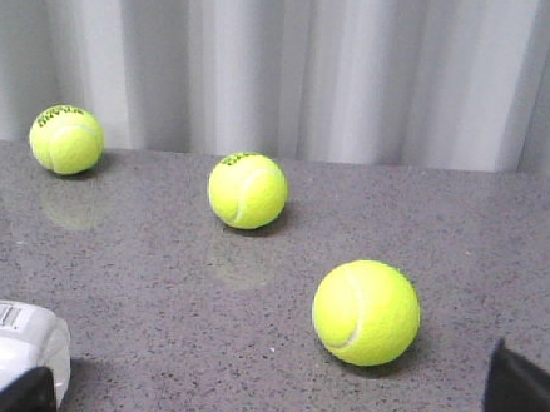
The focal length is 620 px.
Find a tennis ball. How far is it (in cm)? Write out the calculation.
Position in the image: (366, 308)
Edge pixels: (312, 313), (420, 313)
Apparent size = 420 − 312 = 108 px
True size ≈ 6.7 cm
Depth = focal length × true size / apparent size = 620 × 6.7 / 108 = 38.5 cm
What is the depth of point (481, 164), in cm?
67.2
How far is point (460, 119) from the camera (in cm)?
66.2
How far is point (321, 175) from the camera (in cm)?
64.2
